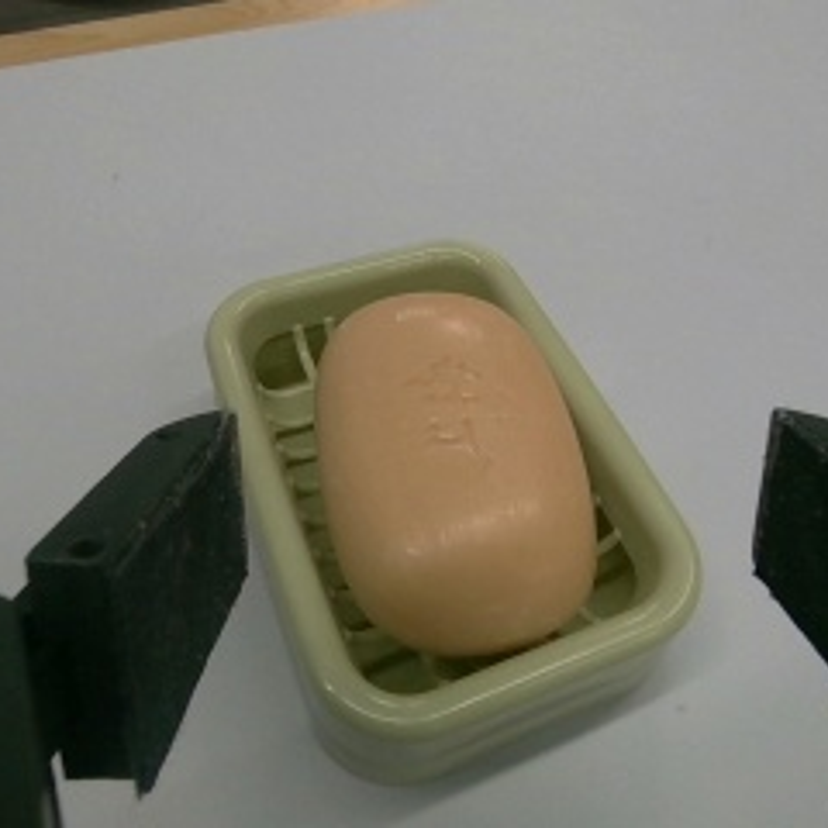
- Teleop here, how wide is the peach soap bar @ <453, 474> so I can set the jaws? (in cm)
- 5.4 centimeters.
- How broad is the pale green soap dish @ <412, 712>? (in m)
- 0.086 meters.
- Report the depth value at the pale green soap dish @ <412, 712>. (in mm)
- 137 millimeters.
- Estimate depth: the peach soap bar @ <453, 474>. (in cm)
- 15.0 centimeters.
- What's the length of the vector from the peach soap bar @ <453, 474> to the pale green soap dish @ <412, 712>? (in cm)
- 4.5 centimeters.
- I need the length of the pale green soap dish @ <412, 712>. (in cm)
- 12.4 centimeters.
